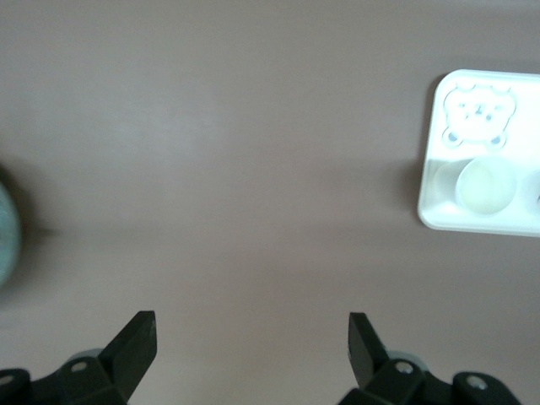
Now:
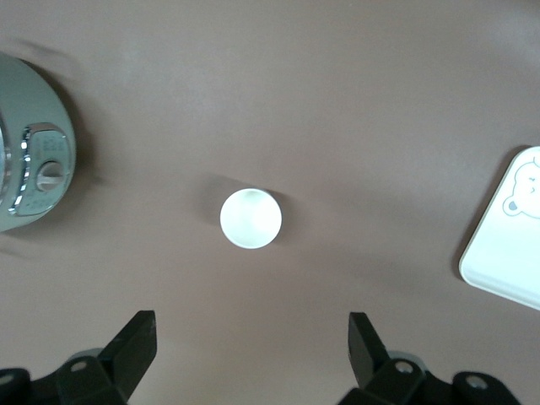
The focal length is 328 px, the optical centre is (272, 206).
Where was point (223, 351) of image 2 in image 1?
[217, 365]
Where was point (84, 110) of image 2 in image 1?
[13, 170]
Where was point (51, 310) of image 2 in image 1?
[41, 371]
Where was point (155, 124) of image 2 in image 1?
[82, 162]
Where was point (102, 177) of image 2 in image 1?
[50, 228]
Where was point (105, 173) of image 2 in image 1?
[50, 223]
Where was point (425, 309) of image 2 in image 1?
[402, 265]
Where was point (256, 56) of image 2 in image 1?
[155, 69]
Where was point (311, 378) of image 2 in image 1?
[312, 367]
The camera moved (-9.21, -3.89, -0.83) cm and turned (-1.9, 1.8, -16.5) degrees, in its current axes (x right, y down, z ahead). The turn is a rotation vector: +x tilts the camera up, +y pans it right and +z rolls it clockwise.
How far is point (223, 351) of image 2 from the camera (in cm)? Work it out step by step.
In image 1: (217, 365)
Lens distortion: small
Without the rotation = (217, 365) rotated by (1.9, -1.8, 16.5) degrees = (166, 330)
Parallax in x = 166 - 223 = -57 px
Pixels from centre = 166 - 272 = -106 px
Depth = (focal length · move right - pixels from centre · move ahead) / parallax = (328 · (-9.21) - (-106) · (-0.83)) / (-57) = (-3020.88 - 87.98) / (-57) = -3108.86 / (-57) = 54.5 cm
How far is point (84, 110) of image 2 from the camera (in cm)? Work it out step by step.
In image 1: (13, 170)
Lens distortion: small
Without the rotation = (13, 170) rotated by (1.9, -1.8, 16.5) degrees = (17, 82)
Parallax in x = 17 - 84 = -67 px
Pixels from centre = 17 - 272 = -255 px
Depth = (focal length · move right - pixels from centre · move ahead) / parallax = (328 · (-9.21) - (-255) · (-0.83)) / (-67) = (-3020.88 - 211.65) / (-67) = -3232.53 / (-67) = 48.2 cm
